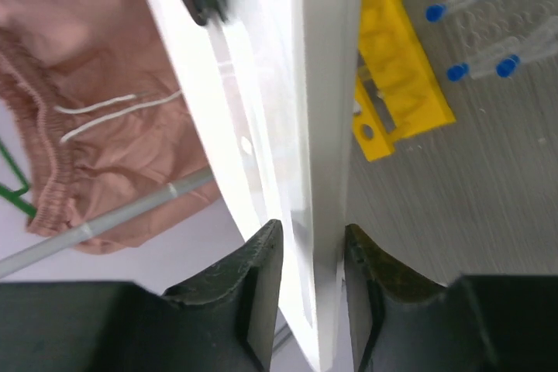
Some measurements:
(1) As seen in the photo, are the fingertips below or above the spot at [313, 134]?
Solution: below
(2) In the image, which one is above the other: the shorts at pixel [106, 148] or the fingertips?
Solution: the shorts at pixel [106, 148]
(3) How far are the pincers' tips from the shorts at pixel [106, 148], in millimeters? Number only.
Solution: 430
